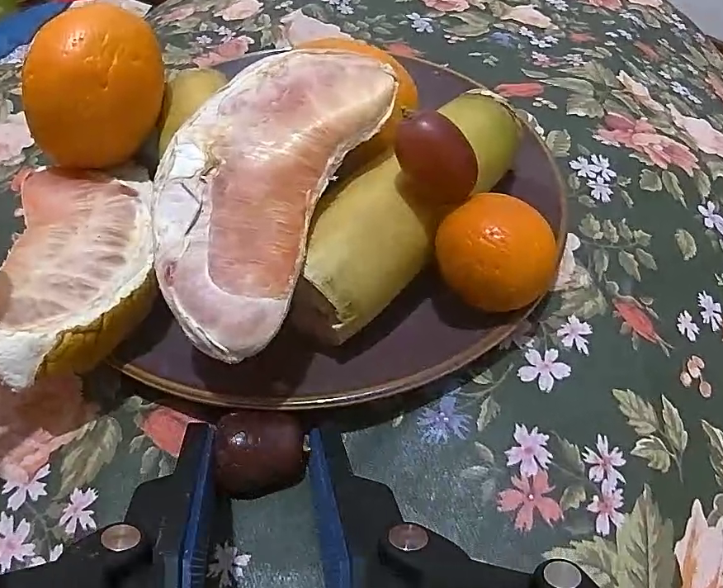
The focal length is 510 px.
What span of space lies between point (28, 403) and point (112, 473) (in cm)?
3.9

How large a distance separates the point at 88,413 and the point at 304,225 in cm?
8.0

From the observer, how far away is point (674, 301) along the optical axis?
0.543 ft

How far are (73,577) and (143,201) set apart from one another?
5.11 inches

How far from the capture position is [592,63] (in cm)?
28.8

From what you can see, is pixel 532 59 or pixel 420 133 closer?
pixel 420 133

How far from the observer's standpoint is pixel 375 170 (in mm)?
143

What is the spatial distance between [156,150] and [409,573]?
0.554ft

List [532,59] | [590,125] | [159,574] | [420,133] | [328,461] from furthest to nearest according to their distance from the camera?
[532,59] > [590,125] > [420,133] > [328,461] > [159,574]

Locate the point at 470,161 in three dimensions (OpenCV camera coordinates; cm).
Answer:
(2.9, -3.4, 13.0)

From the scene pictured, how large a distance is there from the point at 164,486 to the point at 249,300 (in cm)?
4.2

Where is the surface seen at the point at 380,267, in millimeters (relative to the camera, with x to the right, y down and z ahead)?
(5, -7, 133)

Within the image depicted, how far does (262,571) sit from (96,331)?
0.235ft

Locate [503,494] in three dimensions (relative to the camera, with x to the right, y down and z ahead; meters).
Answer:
(0.037, 0.049, 0.118)

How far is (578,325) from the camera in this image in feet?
0.493

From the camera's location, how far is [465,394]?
13.5 centimetres

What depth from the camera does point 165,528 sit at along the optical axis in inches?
2.97

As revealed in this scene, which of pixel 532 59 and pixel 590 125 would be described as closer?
pixel 590 125

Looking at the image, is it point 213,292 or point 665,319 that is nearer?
point 213,292

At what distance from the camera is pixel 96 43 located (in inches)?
5.70

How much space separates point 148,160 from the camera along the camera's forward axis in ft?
0.593

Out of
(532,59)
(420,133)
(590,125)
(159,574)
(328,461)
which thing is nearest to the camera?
(159,574)

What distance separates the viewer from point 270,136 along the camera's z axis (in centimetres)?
12.8
